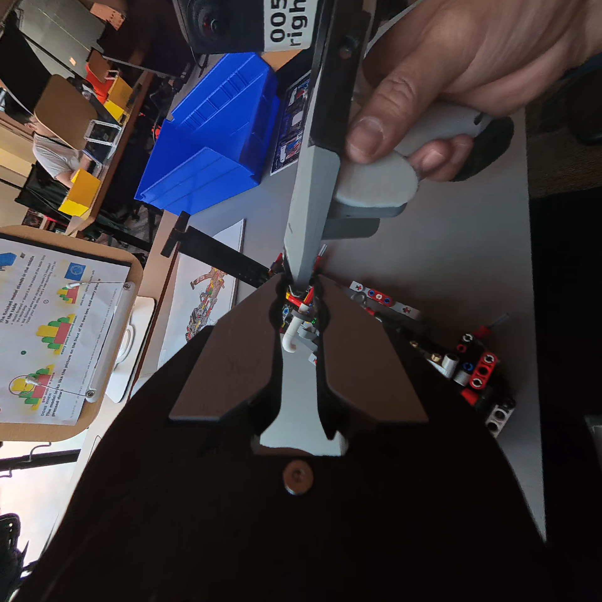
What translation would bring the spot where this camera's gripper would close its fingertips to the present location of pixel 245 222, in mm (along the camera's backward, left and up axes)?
(-272, 92, 117)

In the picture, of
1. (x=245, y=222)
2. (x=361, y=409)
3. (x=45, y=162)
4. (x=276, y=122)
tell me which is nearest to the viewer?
(x=361, y=409)

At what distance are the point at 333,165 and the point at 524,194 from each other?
0.176 m

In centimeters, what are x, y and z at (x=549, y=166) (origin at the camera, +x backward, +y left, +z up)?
(-78.7, -77.4, 42.0)

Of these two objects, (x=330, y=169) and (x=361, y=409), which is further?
(x=330, y=169)

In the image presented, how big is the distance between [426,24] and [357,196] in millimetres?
76

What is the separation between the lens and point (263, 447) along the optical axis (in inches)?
10.42

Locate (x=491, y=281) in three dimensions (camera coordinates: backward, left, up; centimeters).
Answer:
(-18.8, -14.2, 1.4)

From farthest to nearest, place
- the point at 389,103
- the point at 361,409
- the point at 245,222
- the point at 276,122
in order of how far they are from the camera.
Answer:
the point at 276,122, the point at 245,222, the point at 389,103, the point at 361,409

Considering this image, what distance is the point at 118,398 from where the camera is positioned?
1.692 ft

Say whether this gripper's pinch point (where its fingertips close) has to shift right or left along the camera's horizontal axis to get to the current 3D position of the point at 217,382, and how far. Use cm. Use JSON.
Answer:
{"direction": "left", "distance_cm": 2.4}

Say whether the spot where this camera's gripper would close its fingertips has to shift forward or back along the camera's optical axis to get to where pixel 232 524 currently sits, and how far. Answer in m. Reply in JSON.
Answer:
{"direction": "back", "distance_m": 0.108}

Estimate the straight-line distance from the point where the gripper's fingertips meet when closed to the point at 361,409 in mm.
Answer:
98

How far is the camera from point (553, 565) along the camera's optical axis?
13.8cm

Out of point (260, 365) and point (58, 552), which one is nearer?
point (58, 552)

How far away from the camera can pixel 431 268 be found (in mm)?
217

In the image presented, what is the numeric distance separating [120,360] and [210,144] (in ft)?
1.774

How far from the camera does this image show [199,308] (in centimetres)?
42.6

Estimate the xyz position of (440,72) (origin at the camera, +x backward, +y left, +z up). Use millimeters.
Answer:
(-109, -60, 99)

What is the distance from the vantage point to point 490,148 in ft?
0.492

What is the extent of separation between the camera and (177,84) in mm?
649

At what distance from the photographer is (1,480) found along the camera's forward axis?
10.800 feet

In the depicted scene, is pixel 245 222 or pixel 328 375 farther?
pixel 245 222

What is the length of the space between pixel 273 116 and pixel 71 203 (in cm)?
163.6

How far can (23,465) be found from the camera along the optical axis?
4.680 feet

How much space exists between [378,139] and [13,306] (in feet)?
1.956

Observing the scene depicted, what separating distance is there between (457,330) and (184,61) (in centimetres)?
90.2
